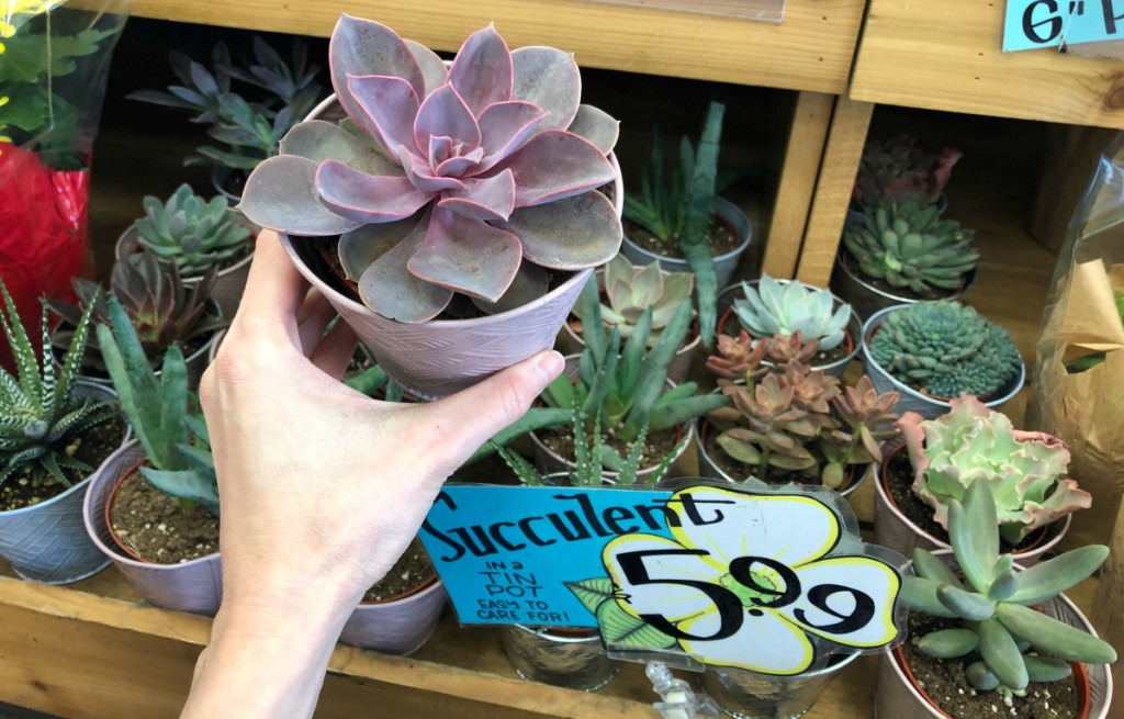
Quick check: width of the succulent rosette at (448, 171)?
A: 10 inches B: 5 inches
B
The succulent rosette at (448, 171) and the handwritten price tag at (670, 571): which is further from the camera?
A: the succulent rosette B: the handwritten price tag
B
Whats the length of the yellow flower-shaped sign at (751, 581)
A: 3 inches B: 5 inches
B
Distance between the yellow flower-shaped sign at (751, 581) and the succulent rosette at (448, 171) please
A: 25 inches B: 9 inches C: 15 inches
B
